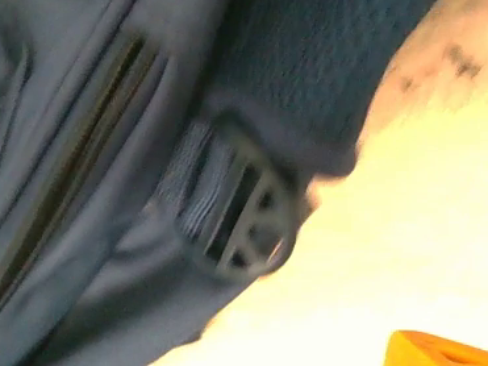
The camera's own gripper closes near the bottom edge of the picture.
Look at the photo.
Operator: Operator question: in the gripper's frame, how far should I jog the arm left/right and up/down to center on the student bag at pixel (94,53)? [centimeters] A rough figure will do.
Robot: left: 2 / up: 4
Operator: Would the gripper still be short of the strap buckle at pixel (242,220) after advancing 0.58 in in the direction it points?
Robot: yes
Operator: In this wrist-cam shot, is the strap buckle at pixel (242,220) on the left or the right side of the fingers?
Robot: right
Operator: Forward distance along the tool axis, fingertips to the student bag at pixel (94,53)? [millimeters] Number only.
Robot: 51
